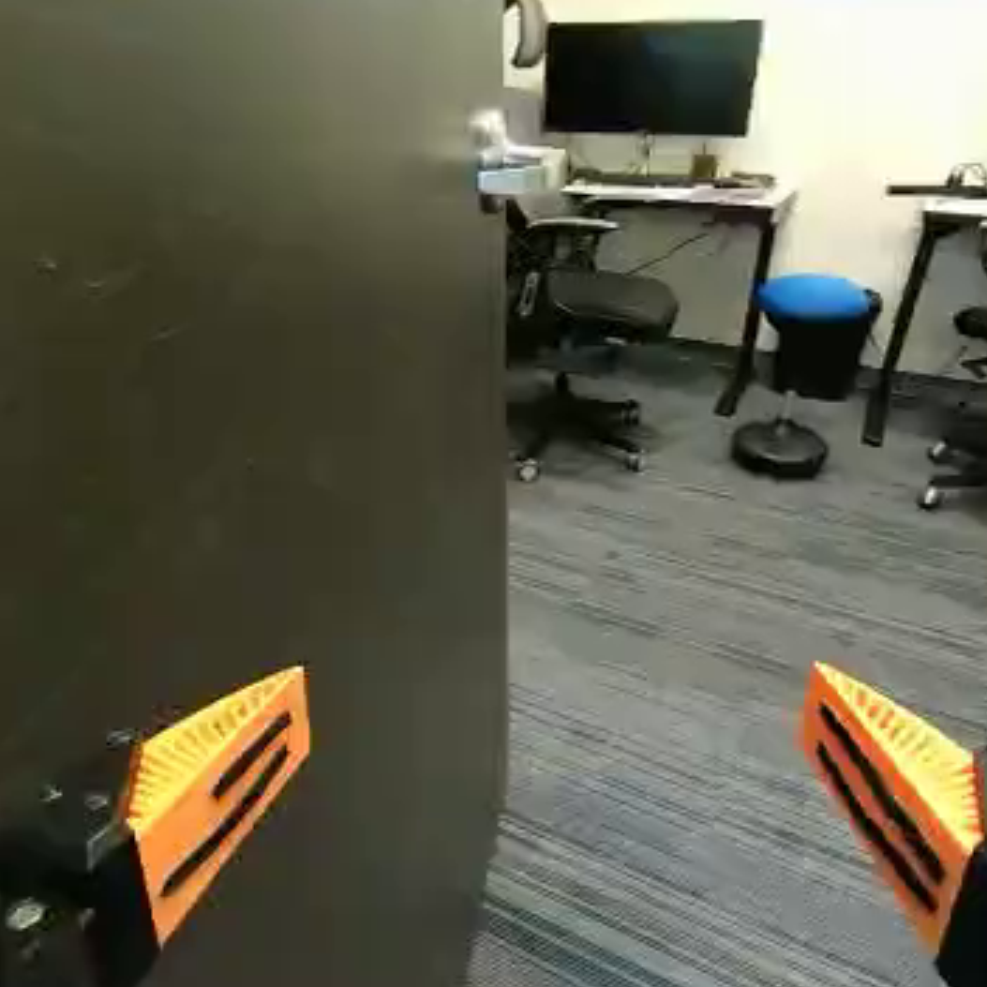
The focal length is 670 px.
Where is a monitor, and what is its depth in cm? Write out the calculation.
Location: (614, 74)
Edge pixels: (546, 78), (755, 78)
Size in pixels = 755 - 546 = 209 px
True size ≈ 78.0 cm
Depth = focal length * true size / size in pixels = 670 * 78.0 / 209 = 250.0 cm
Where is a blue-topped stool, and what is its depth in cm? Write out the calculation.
Location: (822, 313)
Edge pixels: (759, 471), (829, 275)
Size in pixels = sqrt((829 - 759)^2 + (471 - 275)^2) = 208 px
True size ≈ 61.9 cm
Depth = focal length * true size / size in pixels = 670 * 61.9 / 208 = 199.4 cm
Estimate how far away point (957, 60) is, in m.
2.258
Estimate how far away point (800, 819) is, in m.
1.172
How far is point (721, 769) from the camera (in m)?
1.260
